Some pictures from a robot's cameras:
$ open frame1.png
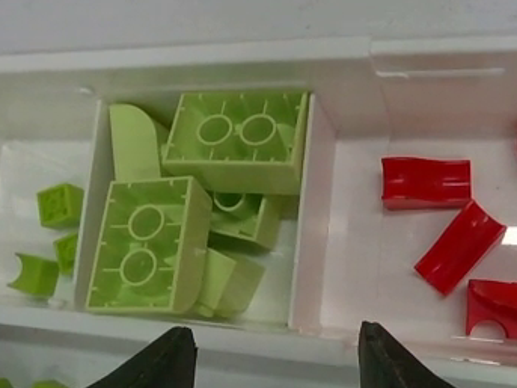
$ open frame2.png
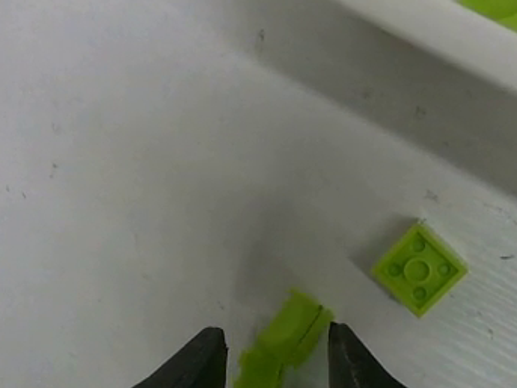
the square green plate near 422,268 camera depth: 0.135 meters
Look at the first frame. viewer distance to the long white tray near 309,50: 0.192 meters
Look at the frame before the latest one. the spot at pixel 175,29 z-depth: 0.287 meters
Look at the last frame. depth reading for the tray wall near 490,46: 0.080 meters
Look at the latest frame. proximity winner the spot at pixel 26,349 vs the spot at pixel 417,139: the spot at pixel 417,139
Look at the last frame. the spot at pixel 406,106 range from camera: 0.144 meters
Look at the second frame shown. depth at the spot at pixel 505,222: 0.137 meters
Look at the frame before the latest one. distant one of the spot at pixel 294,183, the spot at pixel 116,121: the spot at pixel 116,121
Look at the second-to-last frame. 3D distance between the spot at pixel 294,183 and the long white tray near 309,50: 0.044 meters
